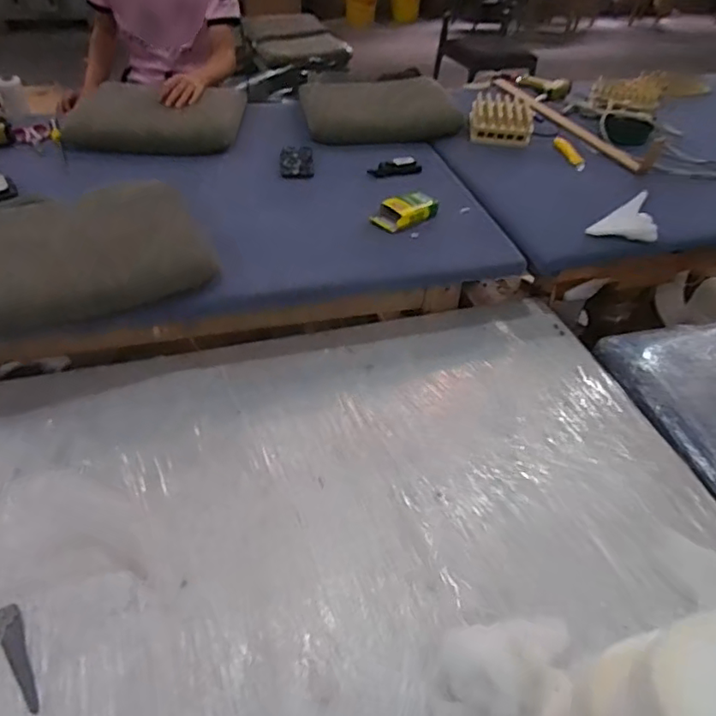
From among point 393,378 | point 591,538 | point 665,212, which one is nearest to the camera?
point 591,538

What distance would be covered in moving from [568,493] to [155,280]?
804mm

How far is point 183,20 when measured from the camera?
1.934 metres

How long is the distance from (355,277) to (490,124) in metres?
0.721

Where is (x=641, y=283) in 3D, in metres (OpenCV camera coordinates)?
(0.678, -0.177, 1.409)

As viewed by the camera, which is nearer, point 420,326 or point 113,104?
point 420,326

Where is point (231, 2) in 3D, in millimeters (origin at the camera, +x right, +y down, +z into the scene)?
(-384, -1080, 1795)

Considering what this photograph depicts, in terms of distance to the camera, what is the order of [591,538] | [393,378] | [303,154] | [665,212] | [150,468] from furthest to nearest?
1. [303,154]
2. [665,212]
3. [393,378]
4. [150,468]
5. [591,538]

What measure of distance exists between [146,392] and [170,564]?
36.5cm

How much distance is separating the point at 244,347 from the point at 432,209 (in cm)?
52.3

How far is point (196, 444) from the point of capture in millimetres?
1026

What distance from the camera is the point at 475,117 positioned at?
164.0 centimetres

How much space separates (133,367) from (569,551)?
2.829 ft

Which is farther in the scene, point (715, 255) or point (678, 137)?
point (678, 137)

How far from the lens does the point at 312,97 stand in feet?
5.432

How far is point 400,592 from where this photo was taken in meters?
0.841

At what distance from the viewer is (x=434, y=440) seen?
3.469ft

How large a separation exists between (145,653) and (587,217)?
124.9cm

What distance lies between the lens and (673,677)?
443 millimetres

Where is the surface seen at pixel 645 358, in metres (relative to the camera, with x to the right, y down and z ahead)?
(0.580, 0.001, 1.190)

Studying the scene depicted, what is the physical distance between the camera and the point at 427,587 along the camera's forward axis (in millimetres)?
848

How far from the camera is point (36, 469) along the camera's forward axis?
951 millimetres

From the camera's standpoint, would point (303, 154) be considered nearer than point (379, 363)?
No
